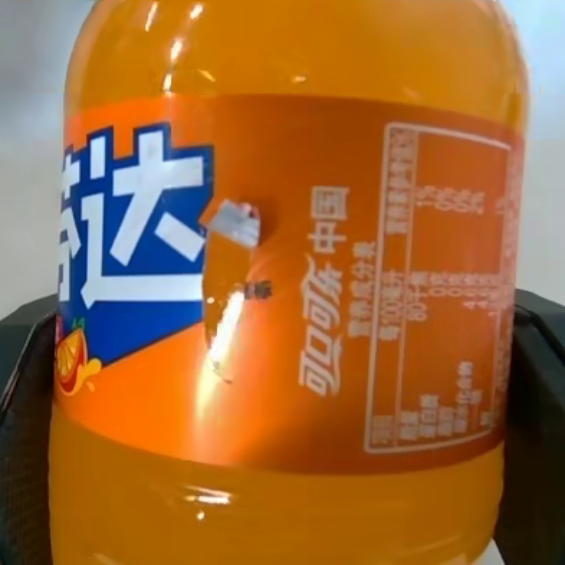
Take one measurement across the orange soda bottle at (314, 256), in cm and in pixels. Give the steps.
Physical size ≈ 5.4 cm
Endpoints: (60, 244), (515, 267)
Size in the image = sqrt((515 - 60)^2 + (267 - 244)^2) = 456 px
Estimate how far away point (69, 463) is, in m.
0.064
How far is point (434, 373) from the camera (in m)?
0.060
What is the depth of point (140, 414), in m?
0.060
